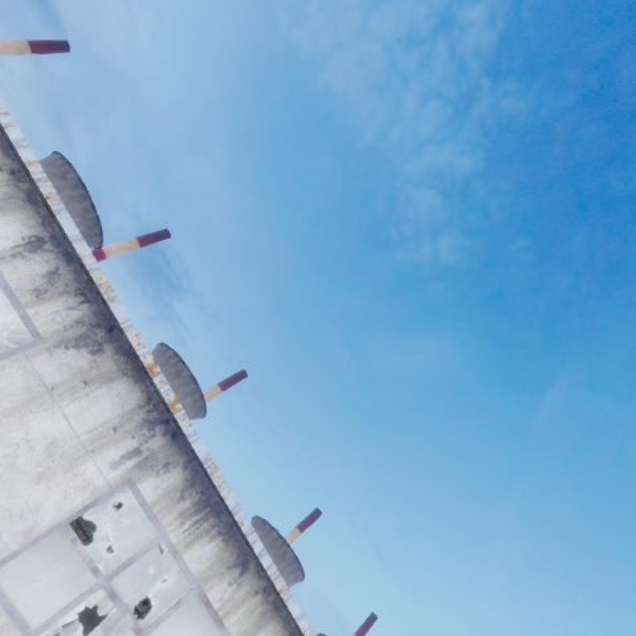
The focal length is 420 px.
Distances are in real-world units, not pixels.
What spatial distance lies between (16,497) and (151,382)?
234cm

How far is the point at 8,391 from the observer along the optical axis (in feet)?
20.1

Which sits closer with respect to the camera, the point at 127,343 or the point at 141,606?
the point at 127,343

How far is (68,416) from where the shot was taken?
21.1 feet

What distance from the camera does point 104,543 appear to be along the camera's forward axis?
34.8m

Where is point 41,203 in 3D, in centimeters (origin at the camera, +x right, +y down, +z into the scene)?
(-422, -168, 695)

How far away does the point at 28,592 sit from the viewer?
1776cm

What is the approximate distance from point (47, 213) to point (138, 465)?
4.16 m

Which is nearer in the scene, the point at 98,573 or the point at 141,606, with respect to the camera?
the point at 98,573

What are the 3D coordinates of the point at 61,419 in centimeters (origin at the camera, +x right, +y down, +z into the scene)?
(-380, 156, 637)

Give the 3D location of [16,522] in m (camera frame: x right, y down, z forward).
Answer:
(-4.15, 2.87, 5.79)

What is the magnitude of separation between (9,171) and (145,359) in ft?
11.0

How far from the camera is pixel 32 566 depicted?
1806 centimetres

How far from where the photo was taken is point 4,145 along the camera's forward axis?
270 inches

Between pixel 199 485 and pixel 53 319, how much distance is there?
11.5ft

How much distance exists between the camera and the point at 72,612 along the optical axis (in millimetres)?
18355

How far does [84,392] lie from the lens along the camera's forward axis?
21.7ft

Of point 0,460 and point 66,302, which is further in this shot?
point 66,302

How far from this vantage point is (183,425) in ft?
22.6

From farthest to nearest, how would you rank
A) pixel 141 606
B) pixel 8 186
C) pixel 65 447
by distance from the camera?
pixel 141 606 → pixel 8 186 → pixel 65 447

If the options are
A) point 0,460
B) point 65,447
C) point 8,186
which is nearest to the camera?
point 0,460

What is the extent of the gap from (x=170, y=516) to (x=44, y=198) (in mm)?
5254

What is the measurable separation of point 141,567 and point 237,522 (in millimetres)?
17544
